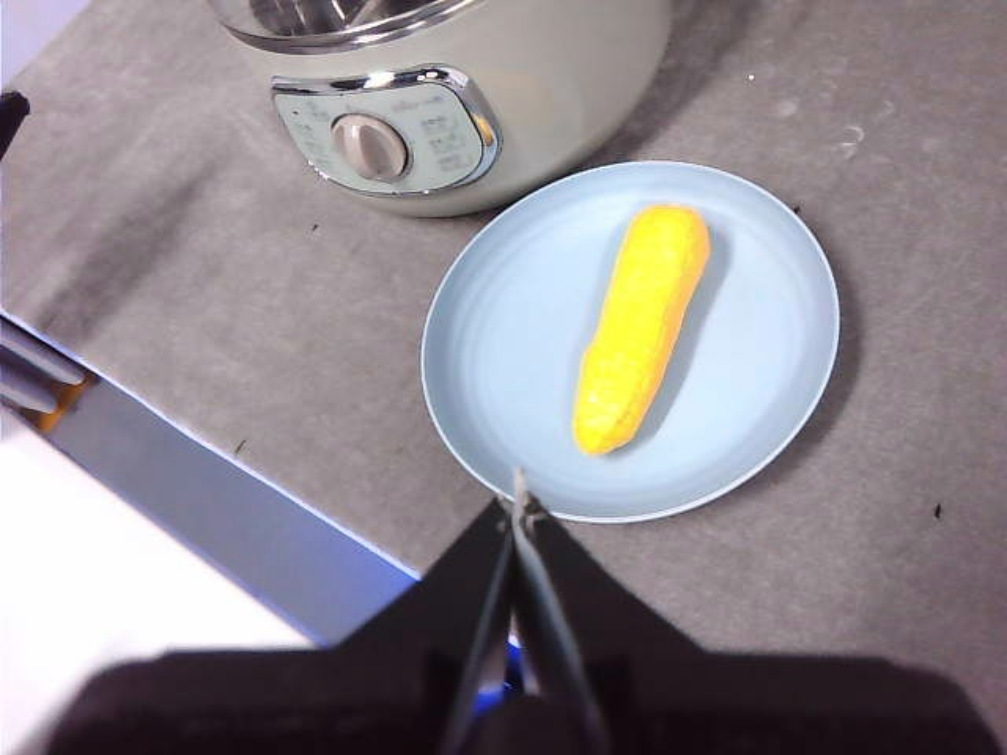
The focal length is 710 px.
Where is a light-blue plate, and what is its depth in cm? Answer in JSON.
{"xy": [488, 360], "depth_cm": 37.4}
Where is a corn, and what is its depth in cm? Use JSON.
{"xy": [641, 324], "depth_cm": 32.1}
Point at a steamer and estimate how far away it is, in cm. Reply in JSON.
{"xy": [551, 93], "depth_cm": 36.0}
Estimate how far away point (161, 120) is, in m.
0.59
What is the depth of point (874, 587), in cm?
27.9
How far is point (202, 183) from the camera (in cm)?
53.5
